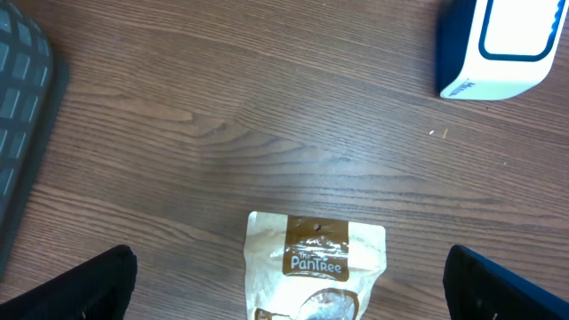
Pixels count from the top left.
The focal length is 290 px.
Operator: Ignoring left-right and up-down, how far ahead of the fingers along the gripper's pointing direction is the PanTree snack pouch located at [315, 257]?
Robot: Approx. 162 millimeters.
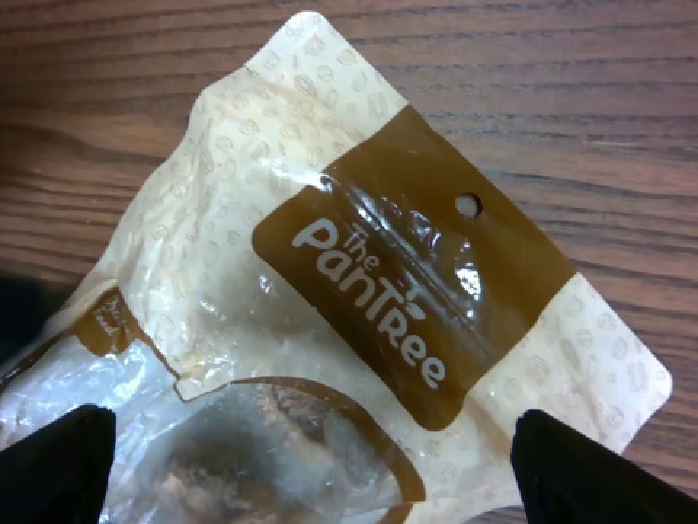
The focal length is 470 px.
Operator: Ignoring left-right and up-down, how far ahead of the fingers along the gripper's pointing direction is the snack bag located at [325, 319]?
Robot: Approx. 47 millimeters.
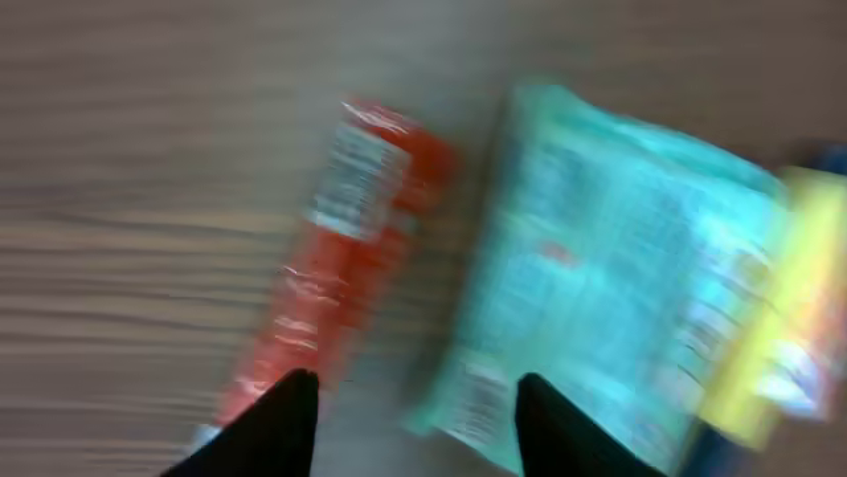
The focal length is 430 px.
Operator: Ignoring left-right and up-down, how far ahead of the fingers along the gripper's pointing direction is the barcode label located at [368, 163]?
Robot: Approx. 71 millimeters.
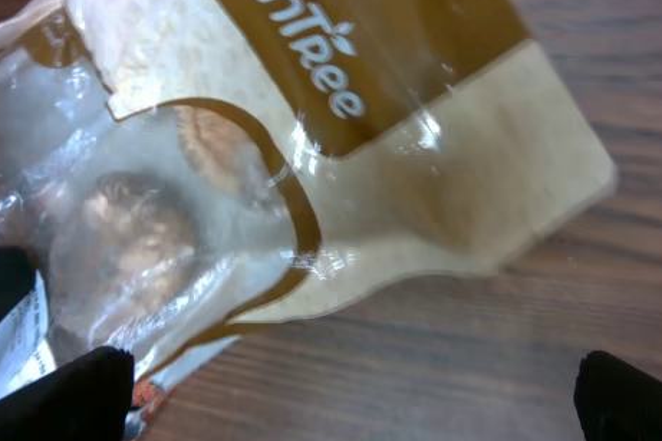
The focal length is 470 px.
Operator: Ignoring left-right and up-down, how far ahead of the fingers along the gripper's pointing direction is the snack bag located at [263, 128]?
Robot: Approx. 62 millimeters.
